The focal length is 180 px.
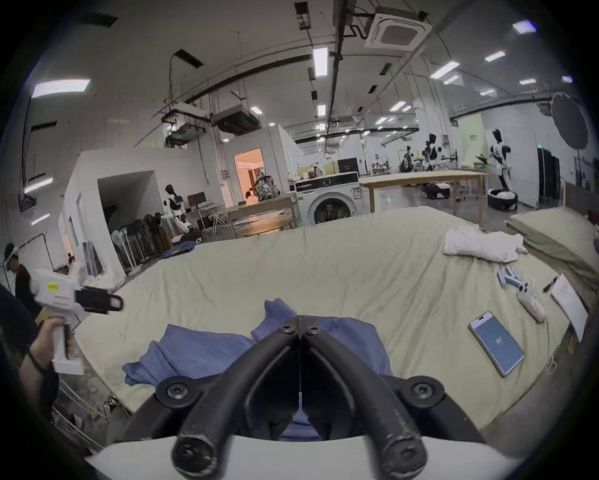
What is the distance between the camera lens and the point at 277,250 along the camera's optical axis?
856 mm

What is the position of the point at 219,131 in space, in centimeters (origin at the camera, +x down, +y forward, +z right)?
(-425.4, 567.7, -313.5)

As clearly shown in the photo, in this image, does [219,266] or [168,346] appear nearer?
[168,346]

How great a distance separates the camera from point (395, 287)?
16.40 inches

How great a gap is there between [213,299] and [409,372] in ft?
1.937

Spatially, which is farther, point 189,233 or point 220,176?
point 220,176

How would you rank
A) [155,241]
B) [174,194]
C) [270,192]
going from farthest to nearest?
[155,241] → [174,194] → [270,192]

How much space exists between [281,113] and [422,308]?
9.324 meters

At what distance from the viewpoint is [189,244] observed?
1.226 m

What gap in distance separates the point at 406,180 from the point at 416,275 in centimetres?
137.6

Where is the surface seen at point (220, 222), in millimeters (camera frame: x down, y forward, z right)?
(-538, 5131, -2441)

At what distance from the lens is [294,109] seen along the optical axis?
7.001m

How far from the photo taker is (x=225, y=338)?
0.368m

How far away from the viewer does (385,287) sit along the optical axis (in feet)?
1.410

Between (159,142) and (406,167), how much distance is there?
9007 mm

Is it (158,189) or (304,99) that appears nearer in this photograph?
(158,189)

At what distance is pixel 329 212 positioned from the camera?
1670 mm

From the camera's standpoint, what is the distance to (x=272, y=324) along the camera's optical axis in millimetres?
399

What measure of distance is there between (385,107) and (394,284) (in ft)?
29.575

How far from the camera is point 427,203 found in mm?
3416

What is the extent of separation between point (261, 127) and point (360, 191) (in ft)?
20.712

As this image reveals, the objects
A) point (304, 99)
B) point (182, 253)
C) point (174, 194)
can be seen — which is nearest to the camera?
point (182, 253)

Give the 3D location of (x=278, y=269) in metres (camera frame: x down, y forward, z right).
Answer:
(0.111, 0.672, -0.082)
